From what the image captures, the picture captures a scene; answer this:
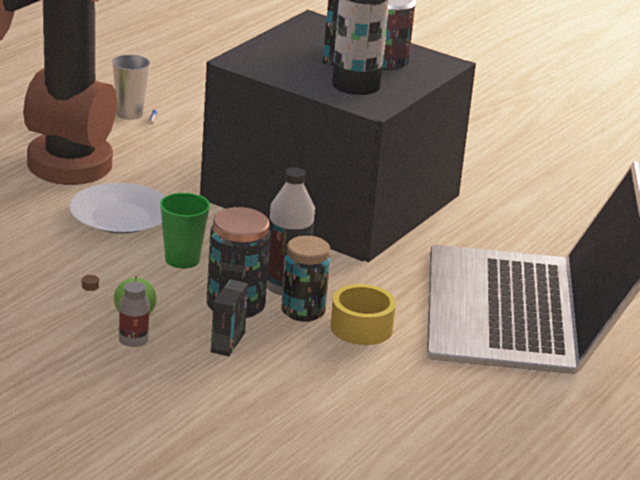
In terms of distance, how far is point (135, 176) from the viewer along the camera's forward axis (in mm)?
3073

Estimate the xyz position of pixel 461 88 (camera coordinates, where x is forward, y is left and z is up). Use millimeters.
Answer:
(2965, -228, 244)

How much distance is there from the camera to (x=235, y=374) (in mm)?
2578

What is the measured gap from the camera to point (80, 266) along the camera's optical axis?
2803 millimetres

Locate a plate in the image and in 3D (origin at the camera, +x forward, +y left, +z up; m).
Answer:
(118, 207), at (2.966, 0.325, 0.052)

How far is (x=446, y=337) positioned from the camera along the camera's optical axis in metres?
2.683

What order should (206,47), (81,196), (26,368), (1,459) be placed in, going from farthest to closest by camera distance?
(206,47), (81,196), (26,368), (1,459)

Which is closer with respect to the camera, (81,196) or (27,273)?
(27,273)

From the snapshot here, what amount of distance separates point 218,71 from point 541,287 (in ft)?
1.992

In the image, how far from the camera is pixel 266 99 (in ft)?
9.394

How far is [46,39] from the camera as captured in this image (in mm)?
2941

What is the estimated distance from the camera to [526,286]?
2828 millimetres

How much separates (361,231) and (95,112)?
48.8 centimetres

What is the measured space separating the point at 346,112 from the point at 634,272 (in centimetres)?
50.6

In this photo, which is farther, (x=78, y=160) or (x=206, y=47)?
(x=206, y=47)

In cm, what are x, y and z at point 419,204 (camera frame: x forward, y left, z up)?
(297.3, -16.1, 5.7)

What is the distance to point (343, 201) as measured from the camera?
2857mm

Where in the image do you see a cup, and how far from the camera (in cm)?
(183, 228), 277.6 cm

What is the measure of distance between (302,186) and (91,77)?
47.6 centimetres
